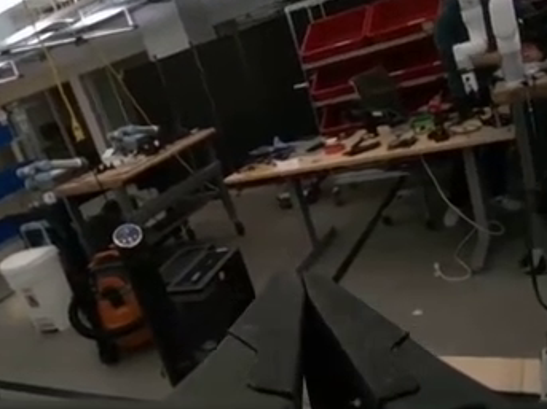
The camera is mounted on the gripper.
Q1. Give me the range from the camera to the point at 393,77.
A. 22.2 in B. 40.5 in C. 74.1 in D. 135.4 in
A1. D

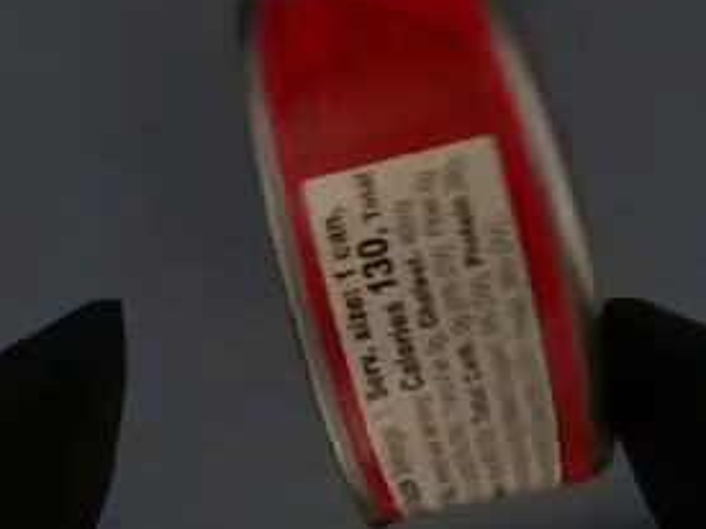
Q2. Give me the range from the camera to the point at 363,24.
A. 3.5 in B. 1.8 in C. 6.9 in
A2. A

